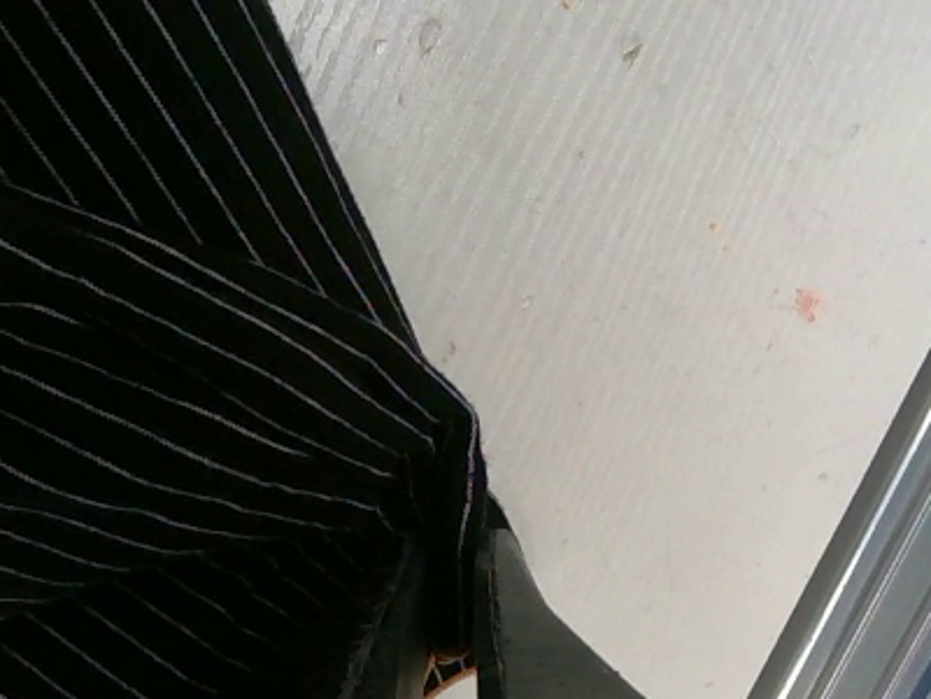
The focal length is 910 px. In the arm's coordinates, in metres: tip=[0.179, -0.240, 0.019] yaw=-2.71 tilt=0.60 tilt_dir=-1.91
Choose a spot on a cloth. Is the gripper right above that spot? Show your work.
Cloth: pixel (103, 441)
Where the gripper would land: (428, 506)
Gap right in the picture: about -0.049 m
Gap up in the picture: about 0.025 m
Picture right, in the arm's axes = (cos(yaw), sin(yaw)) = (cos(-2.71), sin(-2.71)) = (-0.908, -0.418)
Picture up, in the arm's axes = (-sin(yaw), cos(yaw)) = (0.418, -0.908)
Move = gap right * picture right + gap up * picture up = -0.049 * (-0.908, -0.418) + 0.025 * (0.418, -0.908) = (0.055, -0.002) m
Goal = tip + move = (0.179, -0.240) + (0.055, -0.002) = (0.234, -0.242) m
Distance to move = sqrt(0.055^2 + (-0.002)^2) = 0.055 m
Lined up (within 0.02 m)? 0.055 >= 0.02, so no
